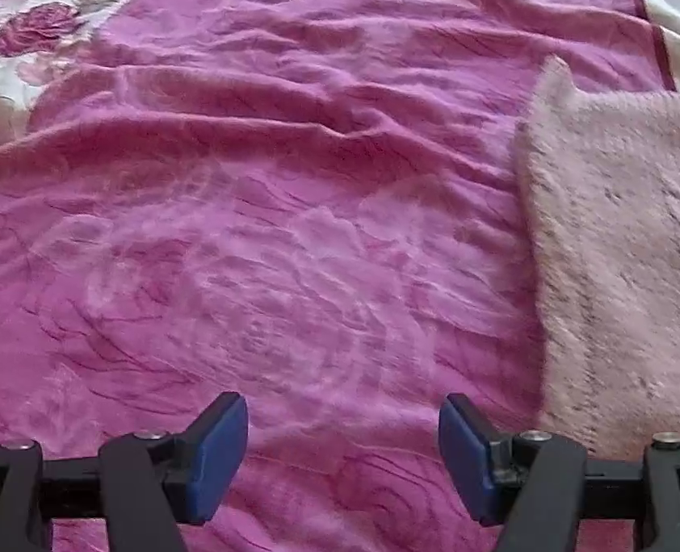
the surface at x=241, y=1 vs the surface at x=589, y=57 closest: The surface at x=589, y=57.
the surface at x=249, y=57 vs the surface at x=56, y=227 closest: The surface at x=56, y=227.
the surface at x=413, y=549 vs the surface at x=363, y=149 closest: The surface at x=413, y=549.
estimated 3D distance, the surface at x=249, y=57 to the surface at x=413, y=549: 12.4 inches.
